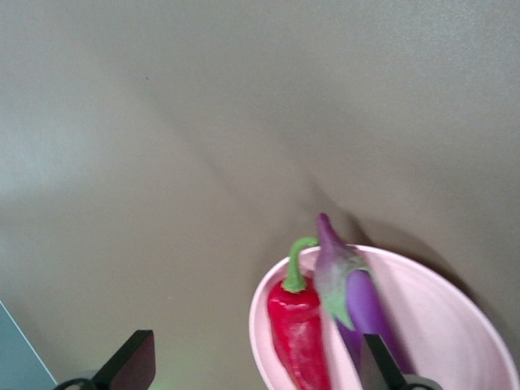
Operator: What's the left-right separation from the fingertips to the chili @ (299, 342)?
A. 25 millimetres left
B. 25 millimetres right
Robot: B
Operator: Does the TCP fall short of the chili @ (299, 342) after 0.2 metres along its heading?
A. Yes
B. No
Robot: B
